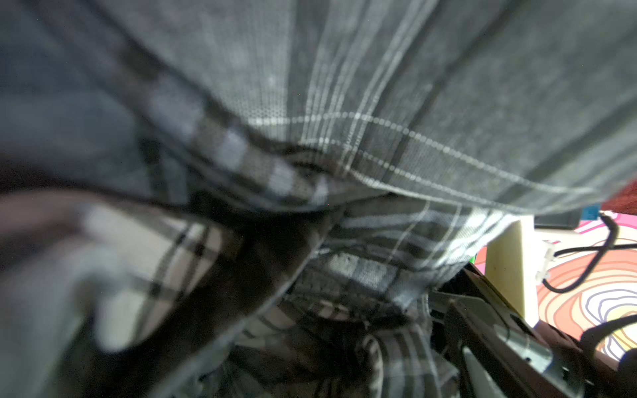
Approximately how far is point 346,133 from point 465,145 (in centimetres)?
2.6

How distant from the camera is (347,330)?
0.086 m

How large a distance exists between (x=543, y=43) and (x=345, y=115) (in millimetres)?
35

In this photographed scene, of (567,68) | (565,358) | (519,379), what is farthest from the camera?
(565,358)

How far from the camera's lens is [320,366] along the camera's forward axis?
0.082 metres

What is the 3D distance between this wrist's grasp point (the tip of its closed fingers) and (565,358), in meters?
0.180

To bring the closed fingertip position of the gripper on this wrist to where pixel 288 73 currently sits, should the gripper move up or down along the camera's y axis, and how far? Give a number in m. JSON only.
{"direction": "up", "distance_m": 0.073}

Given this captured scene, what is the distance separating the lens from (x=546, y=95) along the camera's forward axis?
1.61 inches

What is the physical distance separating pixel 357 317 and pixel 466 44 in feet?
0.284

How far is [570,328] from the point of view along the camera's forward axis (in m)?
0.505

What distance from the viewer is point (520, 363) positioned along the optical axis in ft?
0.215

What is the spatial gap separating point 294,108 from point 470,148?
0.038m

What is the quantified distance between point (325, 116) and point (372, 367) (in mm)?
75

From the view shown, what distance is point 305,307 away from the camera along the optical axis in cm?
8.9

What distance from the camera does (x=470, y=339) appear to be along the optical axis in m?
0.086

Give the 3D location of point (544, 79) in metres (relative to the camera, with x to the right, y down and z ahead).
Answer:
(0.040, -0.019, 0.040)

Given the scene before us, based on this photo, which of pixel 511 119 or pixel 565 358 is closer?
pixel 511 119

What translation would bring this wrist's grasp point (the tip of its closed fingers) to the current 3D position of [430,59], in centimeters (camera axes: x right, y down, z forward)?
(2.1, -7.4, -5.4)

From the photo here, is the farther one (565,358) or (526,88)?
(565,358)

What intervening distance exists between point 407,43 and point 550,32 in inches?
0.89

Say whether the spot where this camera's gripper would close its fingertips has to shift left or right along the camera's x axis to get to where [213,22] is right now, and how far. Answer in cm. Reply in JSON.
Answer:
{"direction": "left", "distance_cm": 1.9}

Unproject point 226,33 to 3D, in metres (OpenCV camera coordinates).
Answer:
(-0.017, -0.027, 0.040)

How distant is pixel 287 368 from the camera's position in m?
0.088

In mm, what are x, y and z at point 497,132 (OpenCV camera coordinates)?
(36, -12, 45)

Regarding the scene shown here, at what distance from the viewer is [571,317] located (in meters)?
0.503

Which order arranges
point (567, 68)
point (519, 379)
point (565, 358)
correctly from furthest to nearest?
point (565, 358) > point (519, 379) > point (567, 68)
